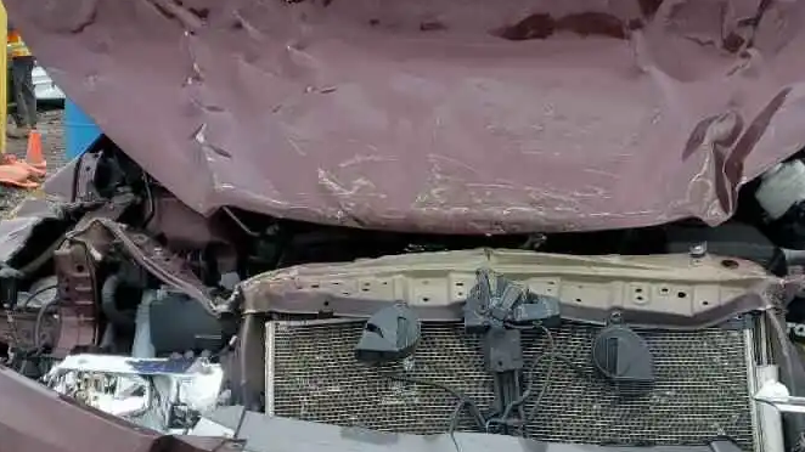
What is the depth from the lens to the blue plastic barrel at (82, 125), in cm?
650.0
